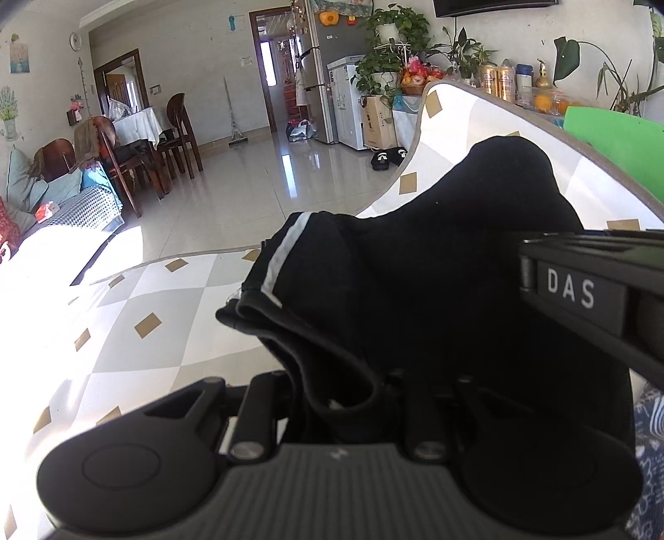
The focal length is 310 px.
**Give me the range from the camera to the spot at (143, 186). Measure in metres.**
2.2 m

**Of the two, the spot at (288, 72) and the spot at (166, 124), which is closest to the camera?**
the spot at (166, 124)

**Can you tell how far the spot at (287, 166) is from the camera? Measure in metres.**
2.3 m

**What's the depth to the spot at (249, 343)? Measure in metres.**
0.4 m

**Find the distance between the spot at (567, 225) and the spot at (166, 124). Measure in metres.**
3.0 m

**Quick one: depth of the spot at (567, 225)? Measure in metres.**
0.1 m

